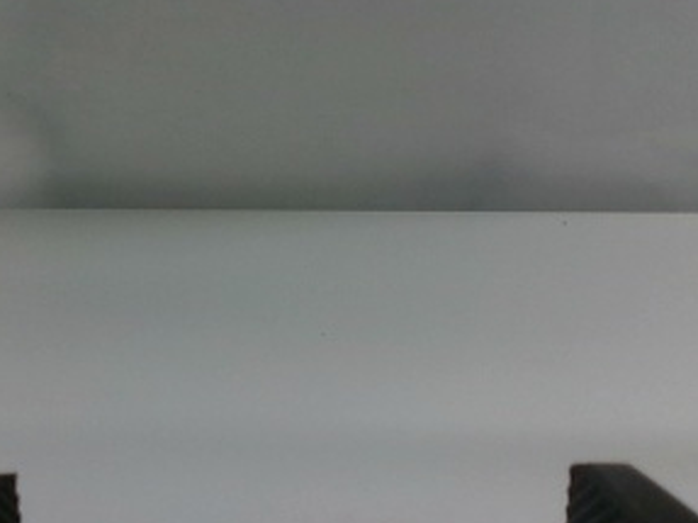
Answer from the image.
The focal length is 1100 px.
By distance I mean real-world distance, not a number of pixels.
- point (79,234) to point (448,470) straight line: 28 cm
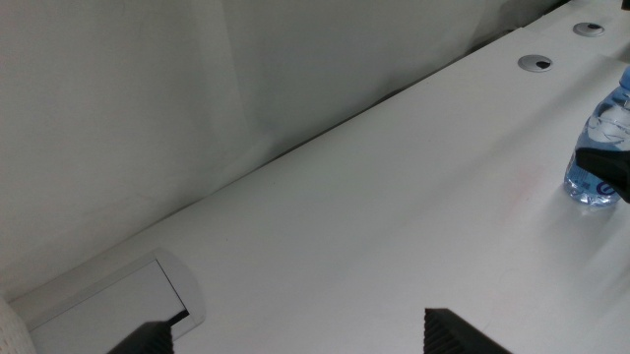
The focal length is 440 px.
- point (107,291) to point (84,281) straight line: 3 cm
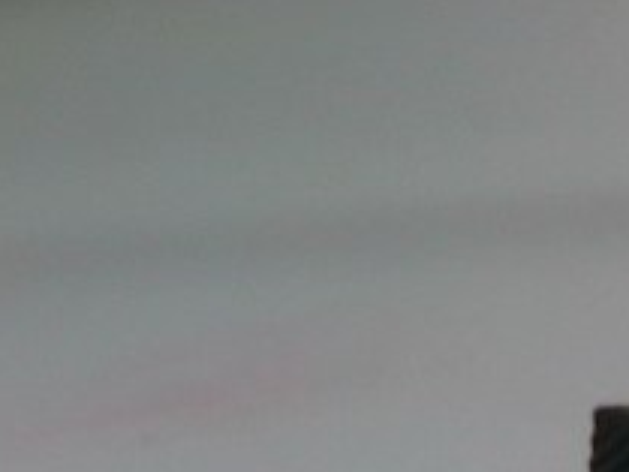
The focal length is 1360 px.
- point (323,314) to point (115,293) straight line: 7 cm
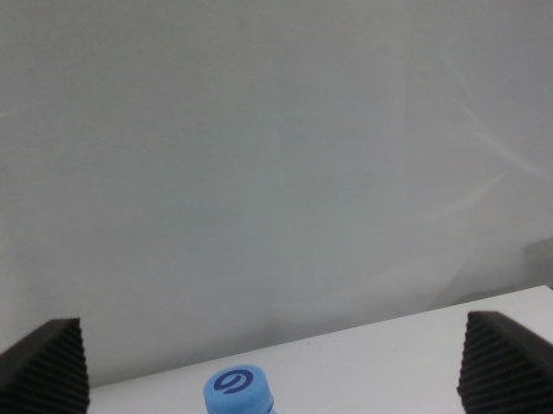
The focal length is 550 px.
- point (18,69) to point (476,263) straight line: 53 cm
